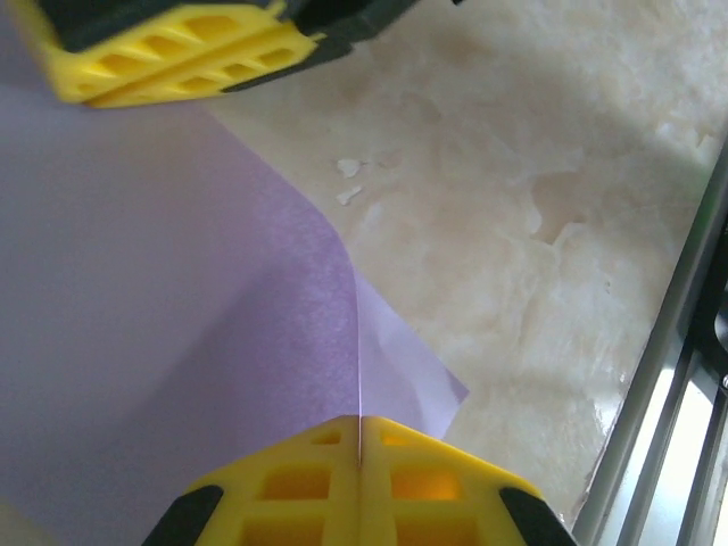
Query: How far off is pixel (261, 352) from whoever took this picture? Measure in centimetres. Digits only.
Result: 12.4
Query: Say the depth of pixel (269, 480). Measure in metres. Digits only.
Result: 0.070
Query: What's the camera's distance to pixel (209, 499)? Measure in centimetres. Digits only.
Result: 6.1
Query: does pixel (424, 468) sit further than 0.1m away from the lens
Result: no
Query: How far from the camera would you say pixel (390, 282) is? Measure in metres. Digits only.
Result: 0.147
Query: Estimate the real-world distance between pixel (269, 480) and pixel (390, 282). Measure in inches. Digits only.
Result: 3.4
